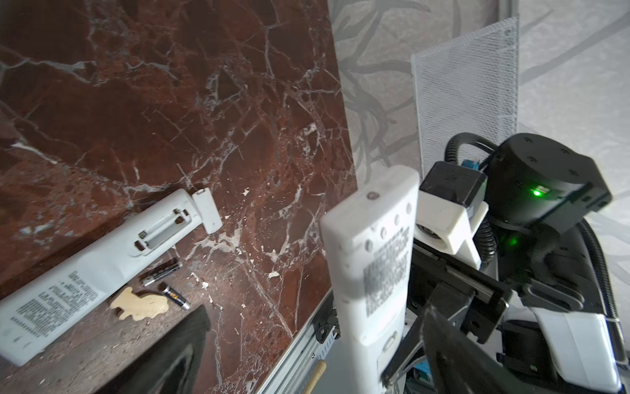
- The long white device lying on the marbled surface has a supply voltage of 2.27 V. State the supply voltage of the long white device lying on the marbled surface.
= 2.27 V
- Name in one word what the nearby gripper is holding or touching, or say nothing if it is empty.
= Nothing
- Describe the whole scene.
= A reddish-brown marbled surface with pale veins holds a long white device with an open compartment, two small batteries and a tan cutout. On the right, a white device with a printed label stands in front of black and white robotic equipment with a green light. Behind it is a pale wall with a grey leafy pattern.
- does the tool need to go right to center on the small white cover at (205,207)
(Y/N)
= N.
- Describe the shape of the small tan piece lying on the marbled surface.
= Flat, irregular animal-like cutout
